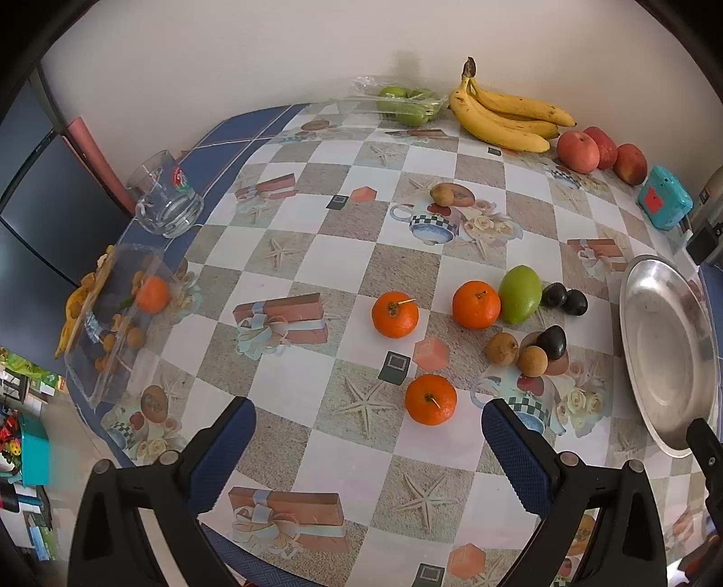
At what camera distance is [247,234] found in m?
0.302

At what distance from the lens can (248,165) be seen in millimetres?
358

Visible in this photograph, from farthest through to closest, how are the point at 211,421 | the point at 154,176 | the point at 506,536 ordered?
the point at 154,176 > the point at 211,421 > the point at 506,536

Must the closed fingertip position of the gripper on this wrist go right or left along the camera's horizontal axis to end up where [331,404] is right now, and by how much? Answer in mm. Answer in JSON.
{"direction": "left", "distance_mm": 27}

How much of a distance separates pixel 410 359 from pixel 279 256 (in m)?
0.174

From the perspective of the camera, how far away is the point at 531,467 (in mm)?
66

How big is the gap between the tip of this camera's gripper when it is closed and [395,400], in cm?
8.5

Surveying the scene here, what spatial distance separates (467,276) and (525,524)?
0.750ft

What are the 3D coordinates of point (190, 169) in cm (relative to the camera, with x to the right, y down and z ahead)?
(-35.4, -29.9, 41.6)

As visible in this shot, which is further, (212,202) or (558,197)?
(212,202)

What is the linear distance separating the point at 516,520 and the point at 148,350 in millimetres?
410

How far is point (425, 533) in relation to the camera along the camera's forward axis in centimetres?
15.8

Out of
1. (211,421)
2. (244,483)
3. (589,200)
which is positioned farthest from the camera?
(589,200)

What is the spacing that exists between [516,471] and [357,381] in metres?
0.154

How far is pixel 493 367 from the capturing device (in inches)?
8.14

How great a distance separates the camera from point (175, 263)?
30.5 cm

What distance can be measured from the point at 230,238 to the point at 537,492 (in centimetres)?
36.1

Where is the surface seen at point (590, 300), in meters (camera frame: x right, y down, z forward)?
(0.231, -0.018, 0.217)

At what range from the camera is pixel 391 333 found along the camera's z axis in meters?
0.212

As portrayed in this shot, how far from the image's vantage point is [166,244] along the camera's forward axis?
0.326 metres

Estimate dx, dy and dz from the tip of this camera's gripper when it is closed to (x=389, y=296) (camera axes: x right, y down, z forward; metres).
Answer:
(0.018, -0.051, 0.082)

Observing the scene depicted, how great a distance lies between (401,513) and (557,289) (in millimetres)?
228

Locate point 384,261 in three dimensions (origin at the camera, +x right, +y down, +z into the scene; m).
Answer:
(0.018, -0.054, 0.261)

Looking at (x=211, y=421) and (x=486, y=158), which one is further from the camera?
(x=486, y=158)

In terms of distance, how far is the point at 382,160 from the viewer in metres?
0.326

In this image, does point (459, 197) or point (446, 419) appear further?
point (459, 197)

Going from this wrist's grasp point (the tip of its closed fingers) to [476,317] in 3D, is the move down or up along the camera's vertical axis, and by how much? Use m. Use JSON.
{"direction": "up", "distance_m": 0.035}
